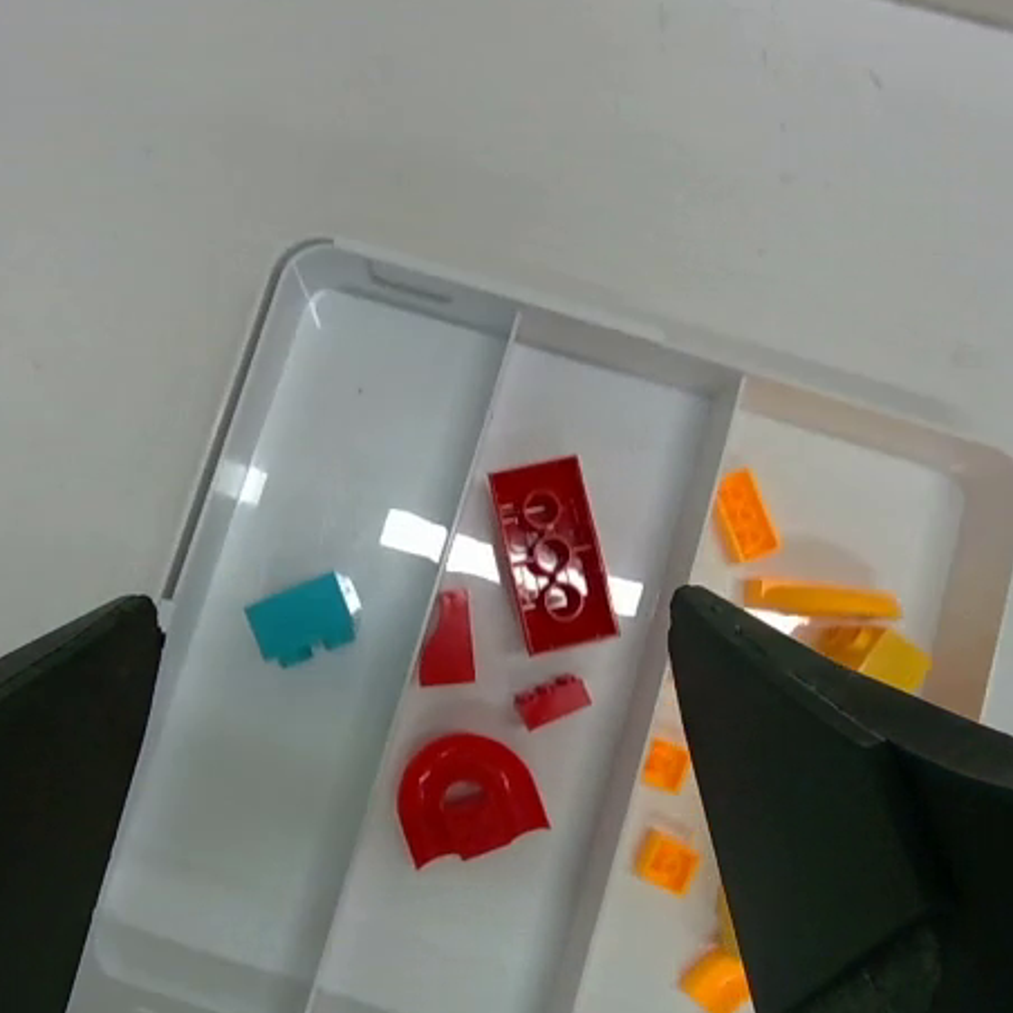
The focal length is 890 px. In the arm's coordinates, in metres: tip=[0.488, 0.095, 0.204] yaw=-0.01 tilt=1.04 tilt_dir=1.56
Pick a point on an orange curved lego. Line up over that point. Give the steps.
Orange curved lego: at (749, 534)
Going straight down, the gripper lands at: (430, 629)
Error right in the image: about 0.114 m
Error up in the image: about 0.032 m
Image right, in the arm's axes = (cos(yaw), sin(yaw)) = (cos(-0.01), sin(-0.01)) = (1.000, -0.010)
Image up, in the arm's axes = (-sin(yaw), cos(yaw)) = (0.010, 1.000)
Move = error right * image right + error up * image up = 0.114 * (1.000, -0.010) + 0.032 * (0.010, 1.000) = (0.114, 0.031) m
Target = tip + move = (0.488, 0.095) + (0.114, 0.031) = (0.602, 0.126) m
Distance to move = sqrt(0.114^2 + 0.031^2) = 0.118 m
Lined up to begin with (within 0.02 m)? 0.118 >= 0.02, so no
